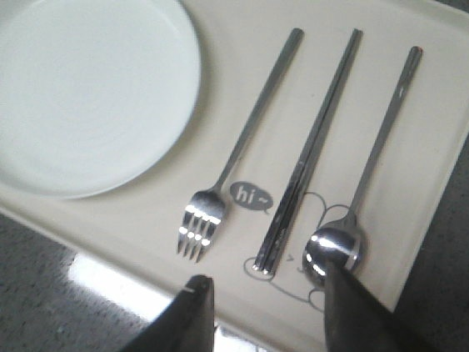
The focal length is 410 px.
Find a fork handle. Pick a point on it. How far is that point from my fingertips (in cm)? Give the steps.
Where the fingertips would meet: at (274, 303), depth ≈ 11.7 cm
Fork handle: at (286, 56), depth ≈ 30.0 cm
Ahead = object depth - fingertip depth = 30.0 - 11.7 = 18.3 cm
Right of the fingertips ≈ 1.3 cm
Down from the fingertips ≈ -13.0 cm
Straight-line distance = sqrt(ahead^2 + right^2 + down^2) = sqrt(18.3^2 + 1.3^2 + (-13.0)^2) = 22.5 cm
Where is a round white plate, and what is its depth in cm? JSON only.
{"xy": [101, 74], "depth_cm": 30.5}
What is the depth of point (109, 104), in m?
0.300
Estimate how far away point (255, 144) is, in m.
0.291
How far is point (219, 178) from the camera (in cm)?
28.3
